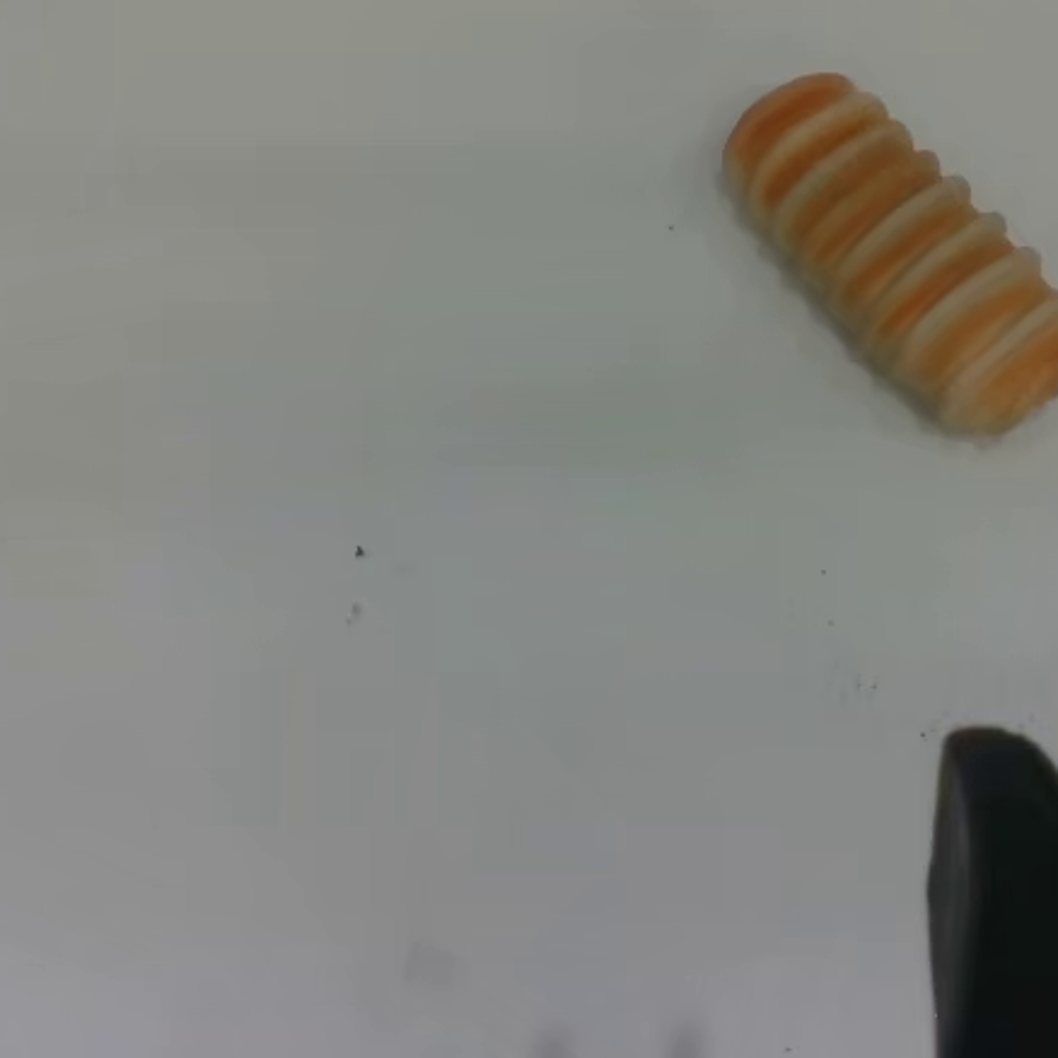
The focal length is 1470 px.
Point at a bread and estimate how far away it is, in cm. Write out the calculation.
Location: (907, 252)
Endpoints: (750, 107), (1045, 402)
Size in pixels = √((1045 − 750)² + (402 − 107)²) = 417 px
Real size ≈ 14.5 cm
Distance from the camera = focal length × real size / size in pixels = 1470 × 14.5 / 417 = 51.1 cm
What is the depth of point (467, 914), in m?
0.444
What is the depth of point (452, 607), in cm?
48.1
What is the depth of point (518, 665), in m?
0.474
